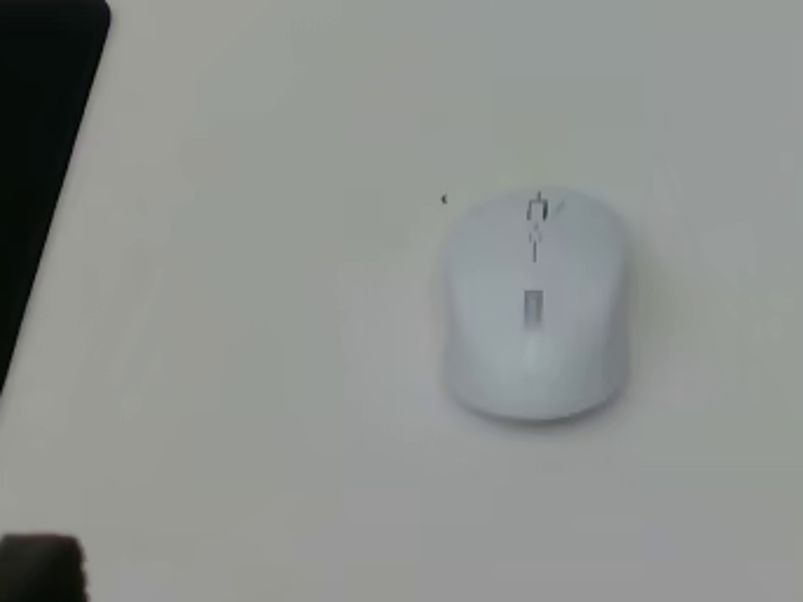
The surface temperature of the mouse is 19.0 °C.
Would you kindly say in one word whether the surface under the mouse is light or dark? Light
By how much should the gripper move forward to bring its tips level with the mouse at (532, 301)? In mm, please. No need to be exact. Around 315 millimeters
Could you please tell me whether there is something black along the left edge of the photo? Yes, there is something black along the left edge.
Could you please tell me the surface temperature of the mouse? 19.0 °C
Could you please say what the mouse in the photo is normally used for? Controlling a computer's pointer
Determine whether the mouse at (532, 301) is positioned to the right of the gripper in the frame. Yes
